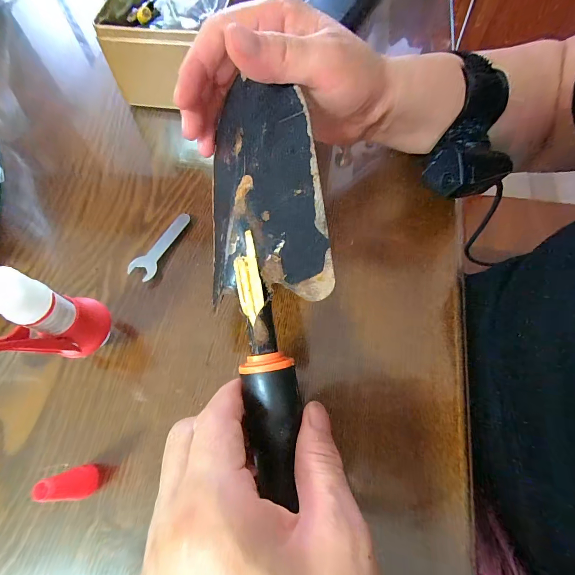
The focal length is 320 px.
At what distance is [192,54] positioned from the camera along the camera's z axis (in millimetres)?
177

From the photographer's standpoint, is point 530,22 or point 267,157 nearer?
point 267,157

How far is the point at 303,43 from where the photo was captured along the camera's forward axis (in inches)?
6.51

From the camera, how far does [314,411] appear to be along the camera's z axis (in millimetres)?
156

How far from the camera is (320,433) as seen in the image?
0.147 m

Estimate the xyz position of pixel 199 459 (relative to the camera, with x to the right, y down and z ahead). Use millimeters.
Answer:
(-34, 67, 118)

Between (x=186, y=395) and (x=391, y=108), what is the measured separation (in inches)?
9.37

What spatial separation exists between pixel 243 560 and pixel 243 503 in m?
0.016

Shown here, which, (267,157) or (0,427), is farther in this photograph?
(0,427)

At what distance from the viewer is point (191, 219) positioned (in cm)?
27.3

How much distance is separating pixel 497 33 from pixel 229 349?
1.302 metres

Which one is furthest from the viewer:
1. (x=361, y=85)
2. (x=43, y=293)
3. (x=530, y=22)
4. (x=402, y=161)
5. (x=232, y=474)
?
(x=530, y=22)

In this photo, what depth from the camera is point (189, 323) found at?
0.794 feet

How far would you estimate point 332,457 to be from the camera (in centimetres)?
13.9

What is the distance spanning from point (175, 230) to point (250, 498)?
214 millimetres

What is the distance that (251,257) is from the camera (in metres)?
0.166

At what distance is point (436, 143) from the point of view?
0.871ft

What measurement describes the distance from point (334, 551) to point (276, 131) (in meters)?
0.189

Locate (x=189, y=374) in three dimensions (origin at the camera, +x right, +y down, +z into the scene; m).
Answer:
(-0.072, 0.064, 0.226)

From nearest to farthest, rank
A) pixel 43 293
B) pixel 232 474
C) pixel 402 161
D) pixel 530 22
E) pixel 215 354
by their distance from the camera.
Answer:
pixel 232 474 < pixel 43 293 < pixel 215 354 < pixel 402 161 < pixel 530 22

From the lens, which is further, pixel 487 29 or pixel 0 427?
pixel 487 29

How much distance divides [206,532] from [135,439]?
13.5cm

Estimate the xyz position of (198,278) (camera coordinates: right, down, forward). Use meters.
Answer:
(-0.071, -0.007, 0.250)
